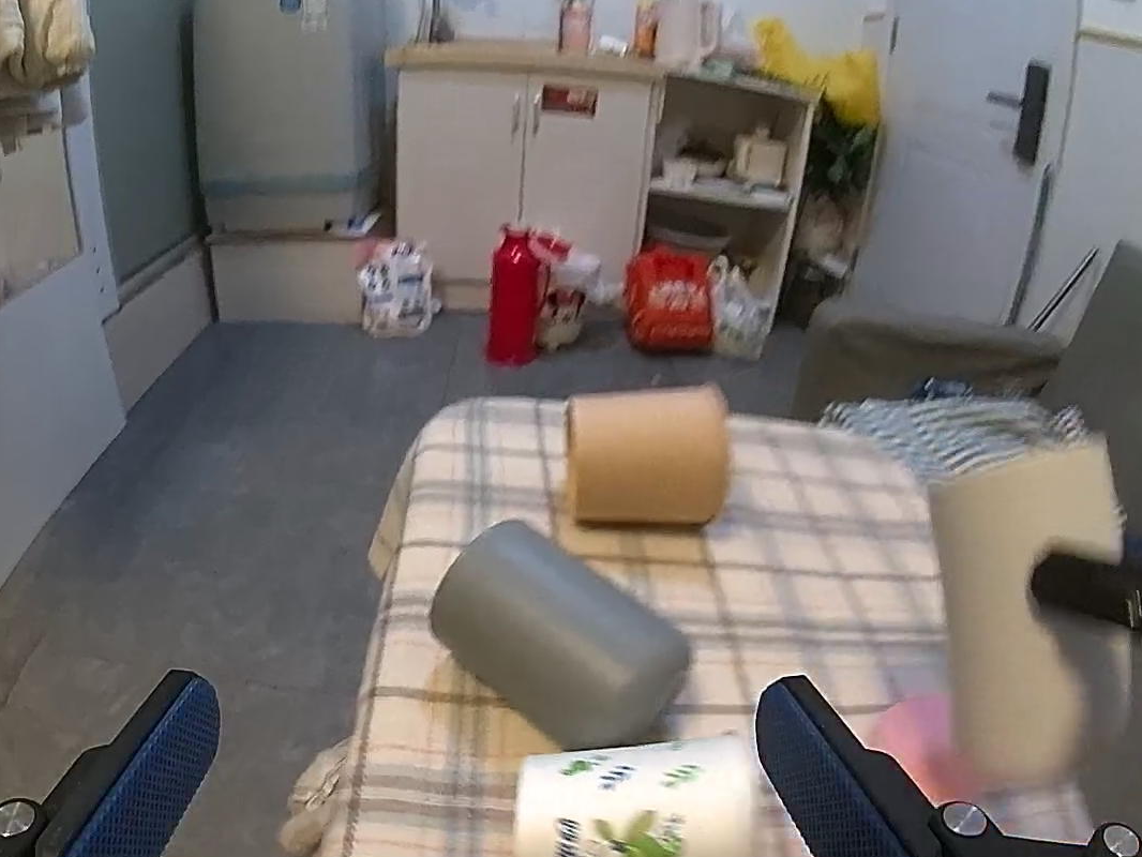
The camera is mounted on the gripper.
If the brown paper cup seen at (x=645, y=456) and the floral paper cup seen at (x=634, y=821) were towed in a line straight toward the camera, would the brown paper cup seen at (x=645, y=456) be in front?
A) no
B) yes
A

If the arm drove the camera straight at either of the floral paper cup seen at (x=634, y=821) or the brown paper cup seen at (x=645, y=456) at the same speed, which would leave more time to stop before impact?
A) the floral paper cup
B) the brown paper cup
B

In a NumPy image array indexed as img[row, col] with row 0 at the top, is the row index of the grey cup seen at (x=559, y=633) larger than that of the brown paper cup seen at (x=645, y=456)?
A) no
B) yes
B

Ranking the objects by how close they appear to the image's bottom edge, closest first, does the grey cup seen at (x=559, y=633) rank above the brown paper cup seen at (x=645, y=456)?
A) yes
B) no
A

